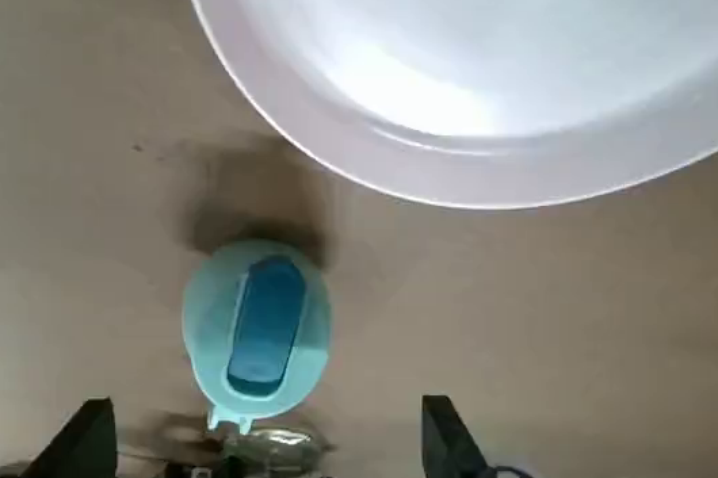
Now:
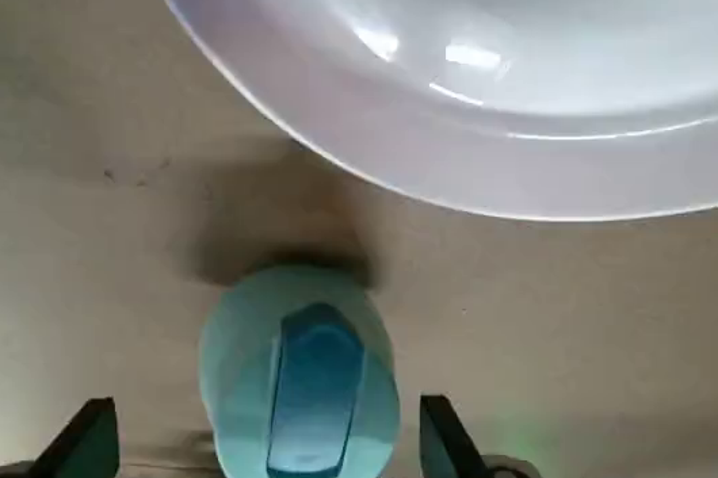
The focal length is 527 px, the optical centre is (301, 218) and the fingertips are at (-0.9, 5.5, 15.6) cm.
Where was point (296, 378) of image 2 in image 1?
[256, 304]
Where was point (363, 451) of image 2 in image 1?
[299, 371]
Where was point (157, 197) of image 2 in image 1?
[169, 170]
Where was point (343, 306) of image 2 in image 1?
[295, 261]
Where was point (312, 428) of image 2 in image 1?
[264, 343]
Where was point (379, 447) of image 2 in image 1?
[311, 369]
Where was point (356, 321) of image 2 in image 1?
[304, 273]
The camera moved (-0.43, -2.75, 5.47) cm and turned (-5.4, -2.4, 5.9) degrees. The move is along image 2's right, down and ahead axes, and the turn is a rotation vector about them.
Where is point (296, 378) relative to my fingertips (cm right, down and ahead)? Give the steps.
Same point in image 1: (256, 304)
Lens distortion: small
Corrected for the turn = (256, 304) rotated by (5.4, 2.4, -5.9) degrees = (285, 257)
Disparity in y = 257 - 378 = -121 px
Pixels from centre = 257 - 218 = 39 px
Depth = (focal length × move down - pixels from centre × move ahead) / disparity = (527 × (-2.75) - 39 × 5.47) / (-121) = (-1449.25 - 213.33) / (-121) = -1662.58 / (-121) = 13.7 cm
Right of the camera = (x - centre x) × depth / focal length = (296 - 301) × 13.7 / 527 = -0.1 cm
Down from the camera = (y - centre y) × depth / focal length = (378 - 218) × 13.7 / 527 = 4.2 cm
Offset = (right, down, depth) - fingertips = (-0.1, 4.2, 13.7) - (-0.9, 5.5, 15.6) = (0.8, -1.3, -1.9) cm
Would the fingertips close on that exact spot? maybe
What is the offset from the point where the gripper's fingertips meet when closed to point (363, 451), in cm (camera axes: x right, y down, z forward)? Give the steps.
Same point in image 1: (299, 371)
Lens distortion: small
Corrected for the turn = (299, 371) rotated by (5.4, 2.4, -5.9) degrees = (334, 317)
Disparity in y = 317 - 451 = -134 px
Pixels from centre = 317 - 218 = 99 px
Depth = (focal length × move down - pixels from centre × move ahead) / disparity = (527 × (-2.75) - 99 × 5.47) / (-134) = (-1449.25 - 541.53) / (-134) = -1990.78 / (-134) = 14.9 cm
Right of the camera = (x - centre x) × depth / focal length = (363 - 301) × 14.9 / 527 = 1.8 cm
Down from the camera = (y - centre y) × depth / focal length = (451 - 218) × 14.9 / 527 = 6.6 cm
Offset = (right, down, depth) - fingertips = (1.8, 6.6, 14.9) - (-0.9, 5.5, 15.6) = (2.7, 1.1, -0.7) cm
Would the fingertips close on that exact spot? maybe
